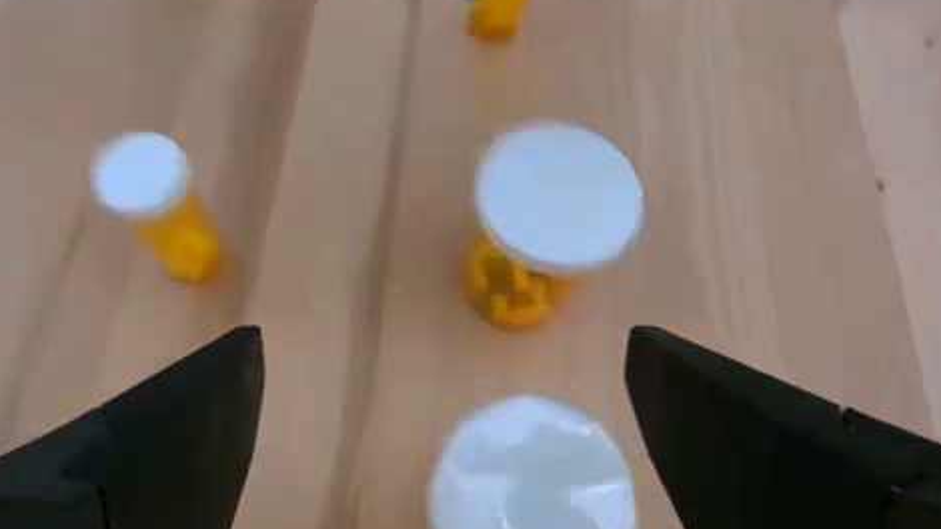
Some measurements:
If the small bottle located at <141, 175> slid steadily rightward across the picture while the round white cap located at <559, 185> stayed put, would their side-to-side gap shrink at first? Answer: Yes.
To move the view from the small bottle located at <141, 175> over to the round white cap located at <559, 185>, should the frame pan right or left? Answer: Right.
